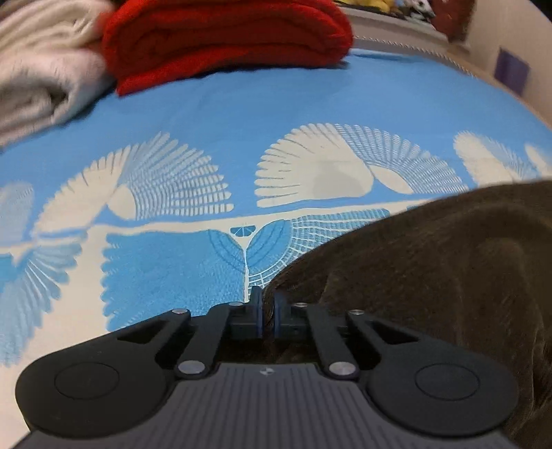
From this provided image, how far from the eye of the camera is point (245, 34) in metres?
0.419

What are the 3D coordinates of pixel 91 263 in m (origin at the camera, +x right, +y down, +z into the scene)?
(-0.165, 0.028, 0.196)

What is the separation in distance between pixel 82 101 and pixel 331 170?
543 millimetres

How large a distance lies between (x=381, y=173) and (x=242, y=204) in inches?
6.35

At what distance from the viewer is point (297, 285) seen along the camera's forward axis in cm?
15.8

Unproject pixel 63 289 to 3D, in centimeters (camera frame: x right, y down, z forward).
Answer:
(-19.2, 5.2, 17.8)

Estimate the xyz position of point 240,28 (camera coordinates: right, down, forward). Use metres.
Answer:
(-0.061, -0.416, 0.402)

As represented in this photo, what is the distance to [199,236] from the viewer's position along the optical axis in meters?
0.217

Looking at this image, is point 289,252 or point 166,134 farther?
point 166,134

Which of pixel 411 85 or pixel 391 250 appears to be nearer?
pixel 391 250

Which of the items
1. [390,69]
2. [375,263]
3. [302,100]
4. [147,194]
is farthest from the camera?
[390,69]

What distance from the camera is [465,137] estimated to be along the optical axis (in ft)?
1.127

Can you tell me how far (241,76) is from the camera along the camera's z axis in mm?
463

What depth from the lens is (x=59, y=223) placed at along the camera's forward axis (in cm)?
22.8

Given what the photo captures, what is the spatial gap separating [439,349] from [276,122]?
33.6cm

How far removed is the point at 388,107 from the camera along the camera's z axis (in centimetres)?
38.7

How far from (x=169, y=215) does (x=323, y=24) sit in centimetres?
50.8

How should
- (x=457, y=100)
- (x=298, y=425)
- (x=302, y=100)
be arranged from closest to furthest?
1. (x=298, y=425)
2. (x=302, y=100)
3. (x=457, y=100)

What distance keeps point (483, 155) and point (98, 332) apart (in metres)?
0.559

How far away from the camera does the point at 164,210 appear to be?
23.5cm

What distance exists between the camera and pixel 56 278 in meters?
0.184

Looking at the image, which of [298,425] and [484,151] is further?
[484,151]

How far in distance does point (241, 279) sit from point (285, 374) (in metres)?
0.136
